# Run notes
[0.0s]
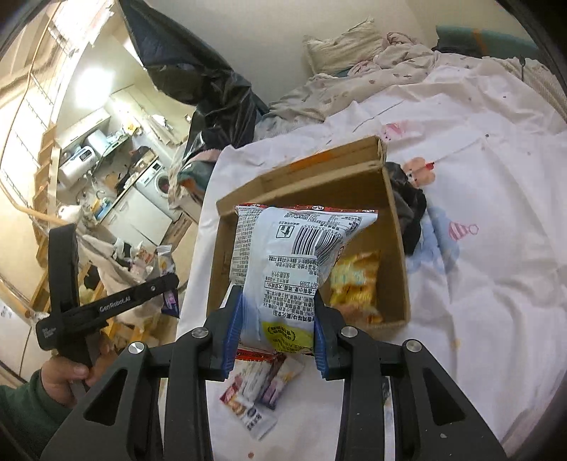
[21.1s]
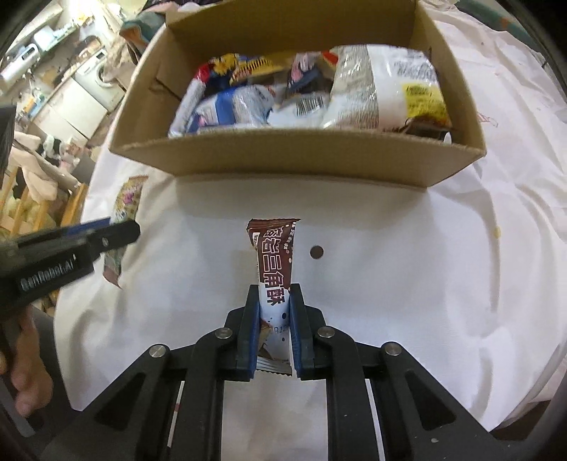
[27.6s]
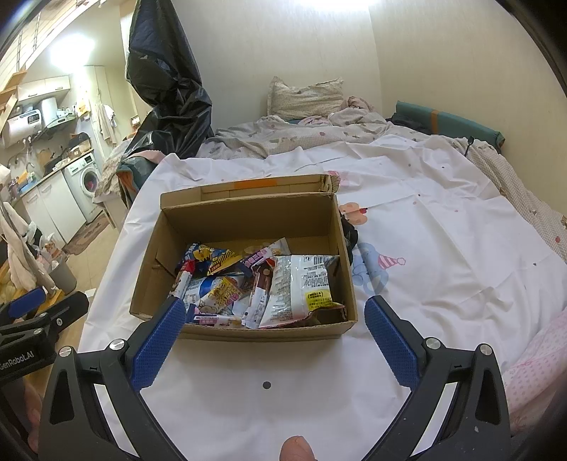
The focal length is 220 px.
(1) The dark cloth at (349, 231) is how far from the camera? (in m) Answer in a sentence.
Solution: It's roughly 0.396 m from the lens.
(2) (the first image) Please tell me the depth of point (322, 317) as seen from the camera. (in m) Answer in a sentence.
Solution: I'd say 0.086 m.
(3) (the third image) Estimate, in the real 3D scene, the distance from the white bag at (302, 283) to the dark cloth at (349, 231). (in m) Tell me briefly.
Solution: 0.204 m or so.
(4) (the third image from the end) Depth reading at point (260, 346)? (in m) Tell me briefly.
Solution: About 0.102 m.
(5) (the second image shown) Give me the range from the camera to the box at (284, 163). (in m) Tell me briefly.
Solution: Roughly 0.171 m from the viewpoint.
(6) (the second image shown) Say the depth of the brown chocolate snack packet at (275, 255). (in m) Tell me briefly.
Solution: 0.125 m from the camera.
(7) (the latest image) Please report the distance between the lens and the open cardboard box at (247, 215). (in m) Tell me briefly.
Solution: About 0.340 m.
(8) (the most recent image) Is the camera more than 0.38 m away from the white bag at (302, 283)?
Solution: No
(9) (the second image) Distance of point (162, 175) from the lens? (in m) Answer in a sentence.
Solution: It's roughly 0.247 m from the lens.
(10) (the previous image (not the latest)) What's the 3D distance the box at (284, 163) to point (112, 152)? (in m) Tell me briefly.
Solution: Roughly 0.167 m.
